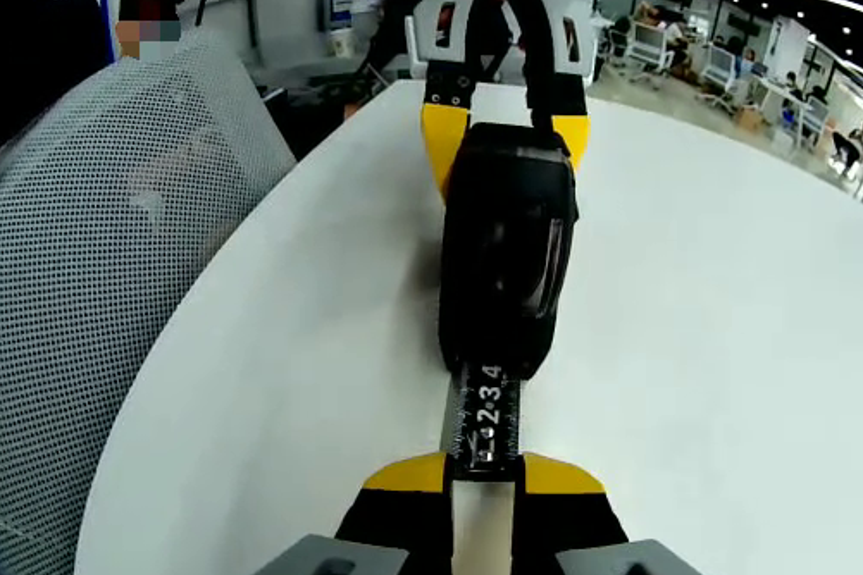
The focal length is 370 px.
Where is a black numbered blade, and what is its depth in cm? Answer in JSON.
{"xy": [486, 431], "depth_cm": 12.2}
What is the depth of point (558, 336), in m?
0.17
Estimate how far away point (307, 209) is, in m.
0.23
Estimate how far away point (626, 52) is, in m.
3.35
